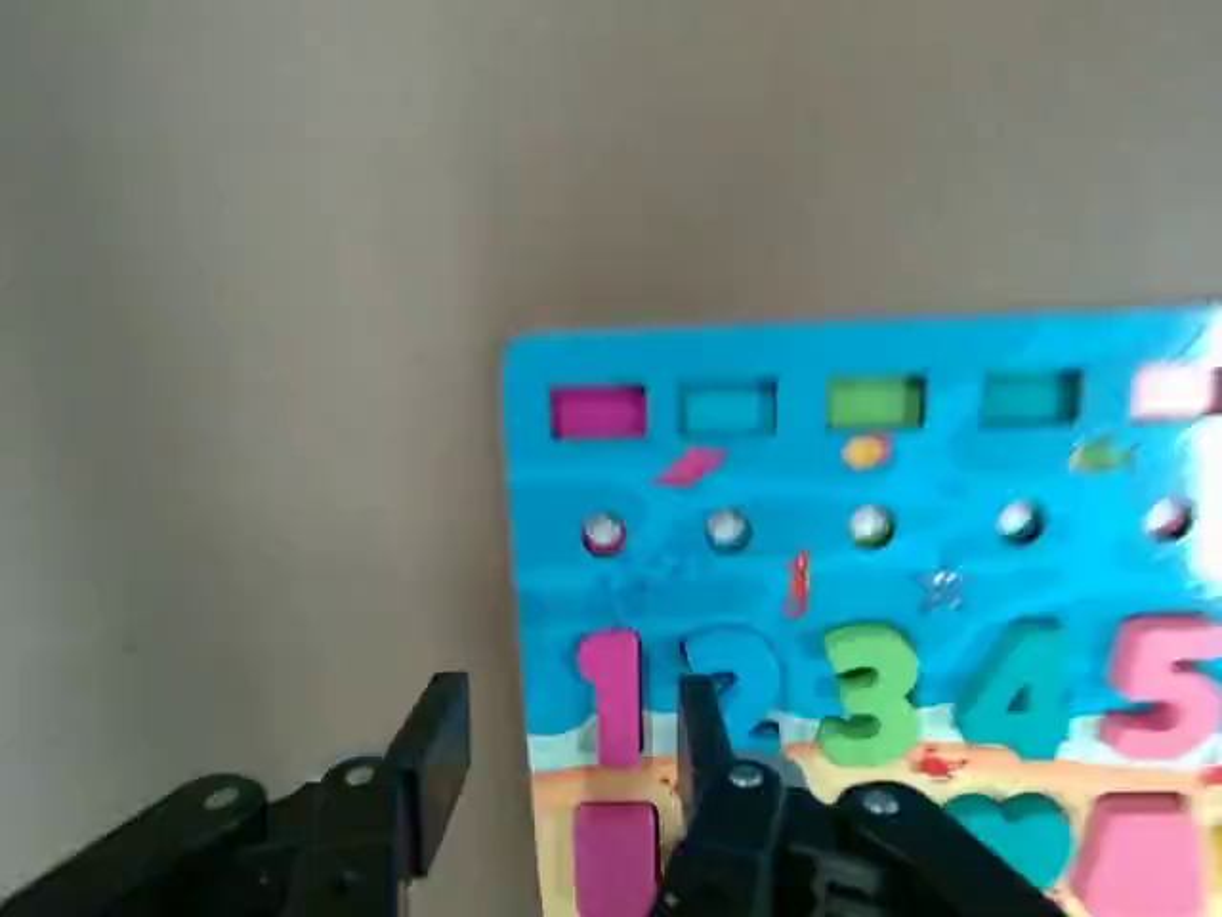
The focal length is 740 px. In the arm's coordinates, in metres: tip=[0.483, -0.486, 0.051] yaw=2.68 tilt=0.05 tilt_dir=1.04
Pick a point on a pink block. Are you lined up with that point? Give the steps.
Pink block: pixel (613, 831)
Going straight down, the gripper lands at: (584, 647)
Gap right in the picture ~ 0.007 m
Gap up in the picture ~ -0.051 m
Picture right, in the arm's axes = (cos(yaw), sin(yaw)) = (cos(2.68), sin(2.68)) = (-0.895, 0.445)
Picture up, in the arm's axes = (-sin(yaw), cos(yaw)) = (-0.445, -0.895)
Move = gap right * picture right + gap up * picture up = 0.007 * (-0.895, 0.445) + (-0.051) * (-0.445, -0.895) = (0.016, 0.049) m
Goal = tip + move = (0.483, -0.486) + (0.016, 0.049) = (0.499, -0.437) m
Distance to move = sqrt(0.016**2 + 0.049**2) = 0.052 m
Lined up (within 0.02 m)? 0.052 >= 0.02, so no
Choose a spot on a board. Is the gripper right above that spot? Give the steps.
Board: pixel (927, 539)
Going straight down, the gripper lands at: (584, 647)
Gap right in the picture ~ 0.084 m
Gap up in the picture ~ 0.028 m
Picture right, in the arm's axes = (cos(yaw), sin(yaw)) = (cos(2.68), sin(2.68)) = (-0.895, 0.445)
Picture up, in the arm's axes = (-sin(yaw), cos(yaw)) = (-0.445, -0.895)
Move = gap right * picture right + gap up * picture up = 0.084 * (-0.895, 0.445) + 0.028 * (-0.445, -0.895) = (-0.088, 0.012) m
Goal = tip + move = (0.483, -0.486) + (-0.088, 0.012) = (0.395, -0.474) m
Distance to move = sqrt((-0.088)**2 + 0.012**2) = 0.089 m
Lined up (within 0.02 m)? 0.089 >= 0.02, so no
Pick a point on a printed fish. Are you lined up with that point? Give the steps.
Printed fish: pixel (1096, 453)
Going straight down, the gripper lands at: (584, 647)
Gap right in the picture ~ 0.123 m
Gap up in the picture ~ 0.049 m
Picture right, in the arm's axes = (cos(yaw), sin(yaw)) = (cos(2.68), sin(2.68)) = (-0.895, 0.445)
Picture up, in the arm's axes = (-sin(yaw), cos(yaw)) = (-0.445, -0.895)
Move = gap right * picture right + gap up * picture up = 0.123 * (-0.895, 0.445) + 0.049 * (-0.445, -0.895) = (-0.132, 0.011) m
Goal = tip + move = (0.483, -0.486) + (-0.132, 0.011) = (0.351, -0.475) m
Distance to move = sqrt((-0.132)**2 + 0.011**2) = 0.132 m
Lined up (within 0.02 m)? 0.132 >= 0.02, so no
